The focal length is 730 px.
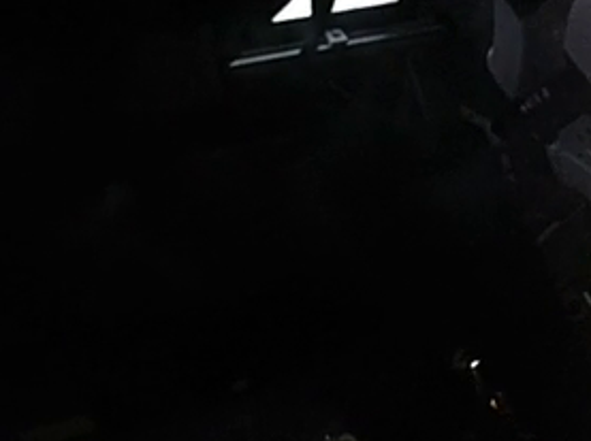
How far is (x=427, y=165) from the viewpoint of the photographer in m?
0.09

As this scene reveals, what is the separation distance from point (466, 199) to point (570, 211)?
0.02 m

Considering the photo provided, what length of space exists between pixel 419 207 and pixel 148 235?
35 mm

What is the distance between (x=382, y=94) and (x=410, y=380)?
0.04 metres

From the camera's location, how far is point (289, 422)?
0.319ft

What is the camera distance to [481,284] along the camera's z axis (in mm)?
97

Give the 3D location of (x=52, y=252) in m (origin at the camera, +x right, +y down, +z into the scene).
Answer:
(-0.031, 0.005, 0.090)

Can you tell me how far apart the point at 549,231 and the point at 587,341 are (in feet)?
0.07

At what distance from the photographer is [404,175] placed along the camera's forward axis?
0.09 m

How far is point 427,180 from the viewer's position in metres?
0.09

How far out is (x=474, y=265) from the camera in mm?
97

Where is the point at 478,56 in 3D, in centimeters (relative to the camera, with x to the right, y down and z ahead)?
(2.4, -2.1, 9.1)

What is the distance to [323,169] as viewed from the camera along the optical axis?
9.2 cm

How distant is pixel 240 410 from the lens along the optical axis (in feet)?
0.32

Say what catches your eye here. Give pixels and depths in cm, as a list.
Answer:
- phone [263,90]: 8.9 cm
